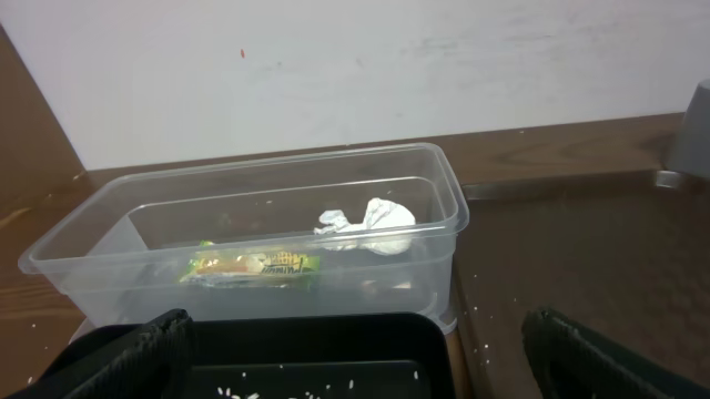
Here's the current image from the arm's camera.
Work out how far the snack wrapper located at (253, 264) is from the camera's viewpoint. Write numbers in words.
two hundred forty-one millimetres
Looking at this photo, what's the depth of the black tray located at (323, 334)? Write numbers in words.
two hundred sixty-three millimetres
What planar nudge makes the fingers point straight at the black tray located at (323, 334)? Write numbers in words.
left twenty-five millimetres, down one hundred thirty-one millimetres
